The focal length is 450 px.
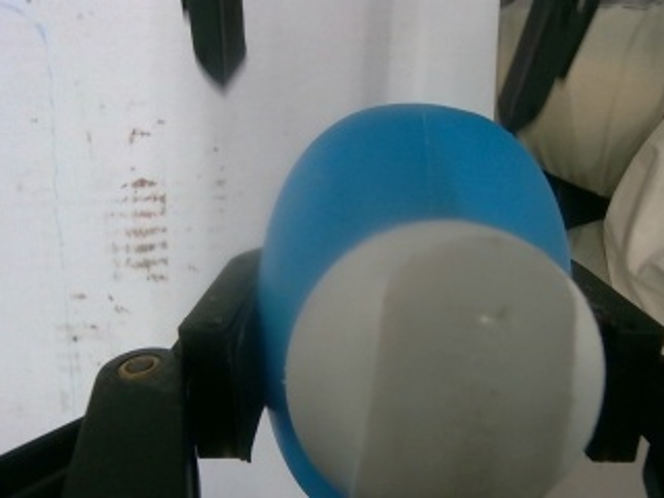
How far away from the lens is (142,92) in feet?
1.015

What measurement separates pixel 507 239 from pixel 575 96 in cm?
41.6

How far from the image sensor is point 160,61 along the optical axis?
0.306m

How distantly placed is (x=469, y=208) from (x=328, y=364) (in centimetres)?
3.3

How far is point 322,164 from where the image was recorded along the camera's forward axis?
0.081 m

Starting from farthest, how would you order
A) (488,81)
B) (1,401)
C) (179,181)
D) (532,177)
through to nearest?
(1,401), (179,181), (488,81), (532,177)

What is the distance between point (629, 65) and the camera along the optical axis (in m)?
0.382

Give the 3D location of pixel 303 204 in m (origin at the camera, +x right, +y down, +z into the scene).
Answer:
(-0.005, -0.008, 0.080)

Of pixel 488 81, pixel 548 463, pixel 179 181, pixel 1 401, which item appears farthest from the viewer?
pixel 1 401

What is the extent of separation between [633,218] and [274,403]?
0.402 metres

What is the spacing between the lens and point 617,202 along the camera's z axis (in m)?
0.392

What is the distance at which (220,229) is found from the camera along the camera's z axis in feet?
1.033

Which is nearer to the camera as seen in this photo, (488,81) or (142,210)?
(488,81)

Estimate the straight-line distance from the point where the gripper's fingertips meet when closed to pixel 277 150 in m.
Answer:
0.213

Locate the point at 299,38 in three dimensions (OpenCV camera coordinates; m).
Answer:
(-0.021, -0.138, 0.296)

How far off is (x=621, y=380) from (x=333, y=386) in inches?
1.96

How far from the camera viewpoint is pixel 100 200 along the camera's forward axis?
0.320m

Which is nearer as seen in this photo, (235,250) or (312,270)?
(312,270)

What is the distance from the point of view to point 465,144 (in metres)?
0.078

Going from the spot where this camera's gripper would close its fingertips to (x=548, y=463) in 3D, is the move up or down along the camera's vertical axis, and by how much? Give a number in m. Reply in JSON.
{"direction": "down", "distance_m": 0.021}

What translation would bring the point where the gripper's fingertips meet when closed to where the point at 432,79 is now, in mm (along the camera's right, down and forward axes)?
(51, -119, 180)

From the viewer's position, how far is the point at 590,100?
15.63 inches

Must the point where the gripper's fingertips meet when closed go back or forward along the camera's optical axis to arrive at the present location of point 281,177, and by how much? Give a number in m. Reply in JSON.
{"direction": "forward", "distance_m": 0.195}

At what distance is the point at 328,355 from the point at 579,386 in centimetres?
3.4

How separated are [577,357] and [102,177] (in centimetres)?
32.8

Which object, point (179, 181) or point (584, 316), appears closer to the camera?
point (584, 316)

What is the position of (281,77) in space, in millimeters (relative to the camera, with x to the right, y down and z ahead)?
(-33, -113, 300)
